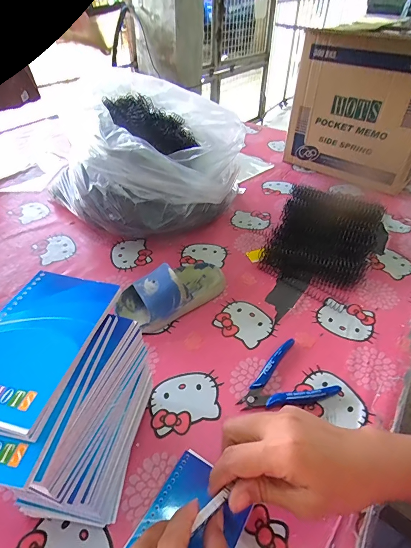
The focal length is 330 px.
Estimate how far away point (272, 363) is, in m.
0.40
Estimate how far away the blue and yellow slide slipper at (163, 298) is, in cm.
49.8
